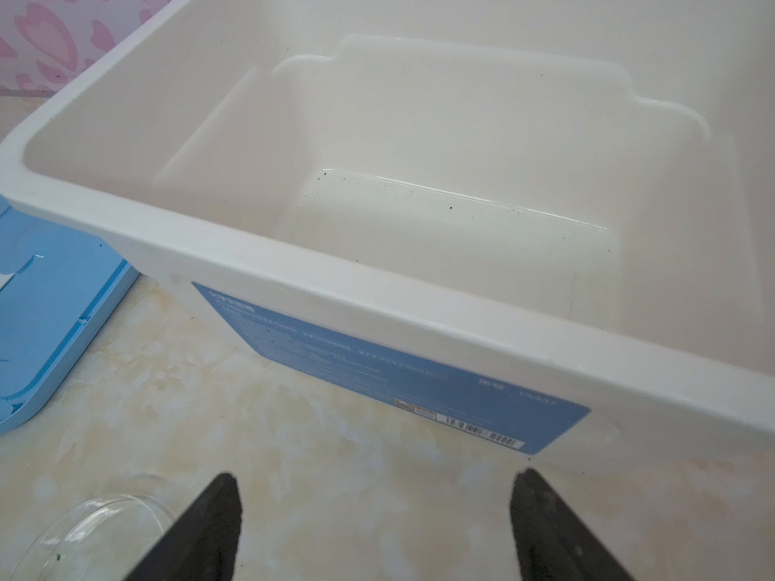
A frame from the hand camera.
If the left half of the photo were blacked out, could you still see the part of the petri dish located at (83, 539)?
no
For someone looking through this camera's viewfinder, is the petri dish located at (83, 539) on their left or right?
left
